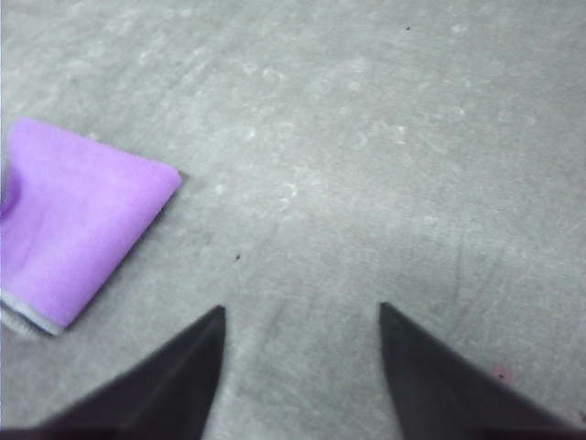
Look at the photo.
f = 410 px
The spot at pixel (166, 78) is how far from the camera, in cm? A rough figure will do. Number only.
36
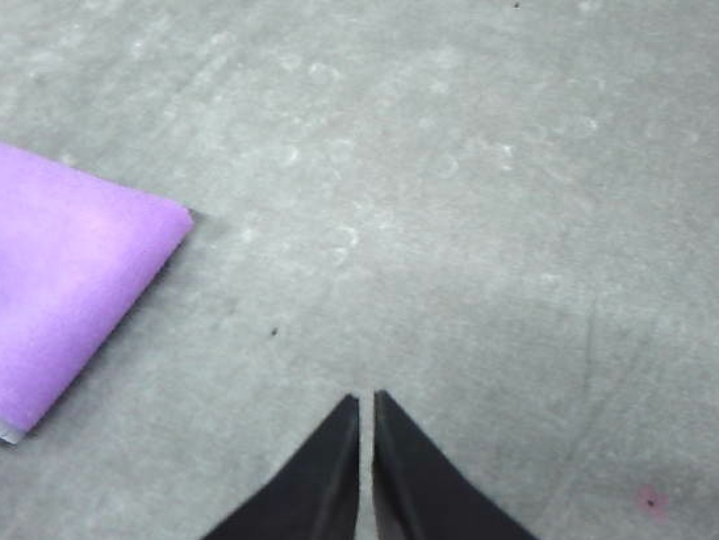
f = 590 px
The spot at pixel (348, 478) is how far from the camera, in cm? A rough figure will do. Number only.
9
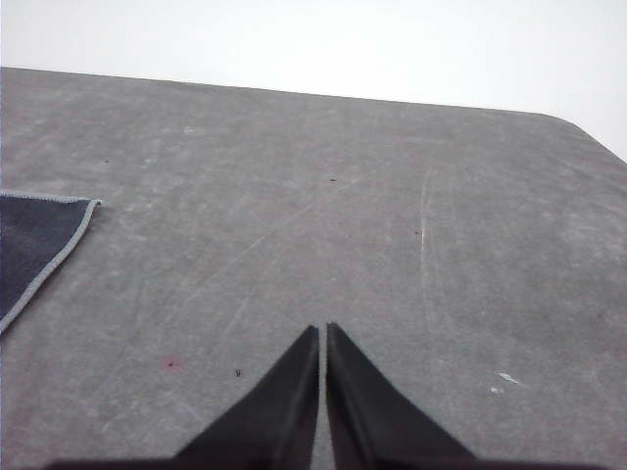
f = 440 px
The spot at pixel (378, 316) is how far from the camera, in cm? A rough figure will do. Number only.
29
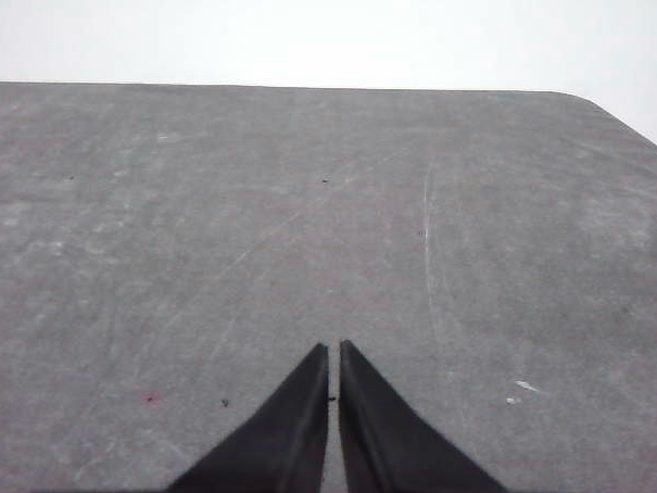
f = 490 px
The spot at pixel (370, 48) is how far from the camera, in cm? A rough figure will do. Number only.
66
